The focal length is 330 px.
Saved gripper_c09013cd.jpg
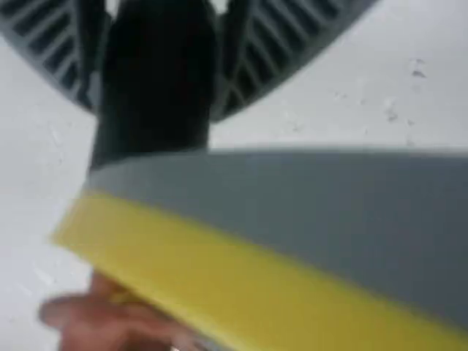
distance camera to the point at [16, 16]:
0.068 m
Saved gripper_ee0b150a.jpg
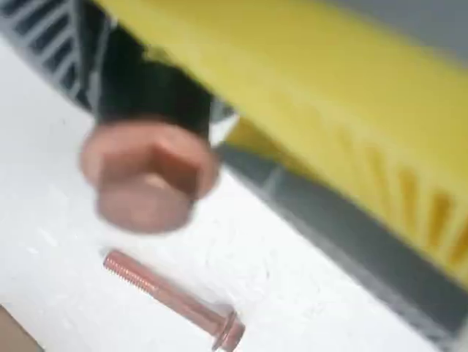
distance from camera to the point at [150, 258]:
0.239 m
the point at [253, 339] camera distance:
0.220 m
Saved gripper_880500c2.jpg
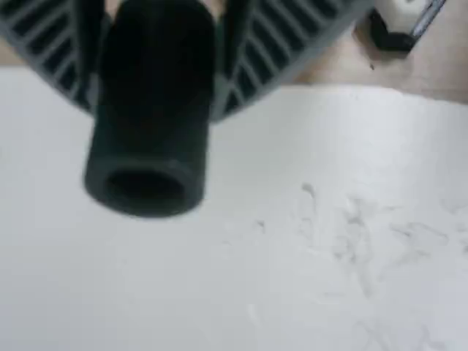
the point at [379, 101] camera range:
0.226 m
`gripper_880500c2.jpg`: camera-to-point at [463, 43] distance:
0.217 m
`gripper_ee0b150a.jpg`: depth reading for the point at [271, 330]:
0.222 m
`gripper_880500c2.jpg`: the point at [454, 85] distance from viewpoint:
0.224 m
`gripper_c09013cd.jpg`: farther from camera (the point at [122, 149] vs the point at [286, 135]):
the point at [286, 135]
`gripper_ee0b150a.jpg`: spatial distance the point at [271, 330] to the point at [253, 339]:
0.014 m
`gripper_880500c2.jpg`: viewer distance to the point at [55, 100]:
0.226 m
